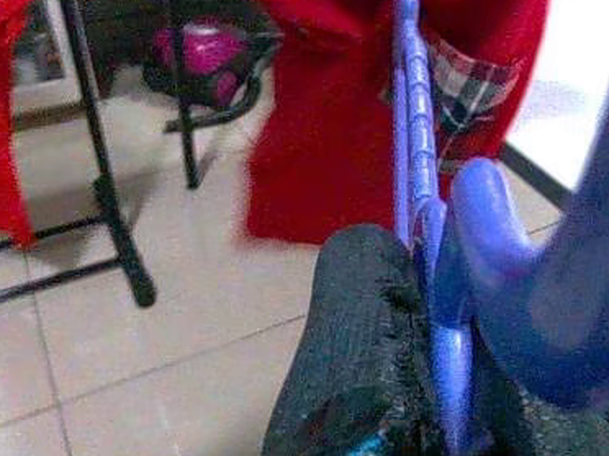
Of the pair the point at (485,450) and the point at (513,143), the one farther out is the point at (513,143).
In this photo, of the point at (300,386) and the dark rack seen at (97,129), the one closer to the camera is the point at (300,386).
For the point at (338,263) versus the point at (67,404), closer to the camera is the point at (338,263).
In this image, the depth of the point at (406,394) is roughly 6.0 centimeters.
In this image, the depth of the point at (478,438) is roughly 6.4 centimeters.
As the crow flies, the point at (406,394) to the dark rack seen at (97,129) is 115.7 centimeters.
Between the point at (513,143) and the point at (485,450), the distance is 34.9 centimeters.
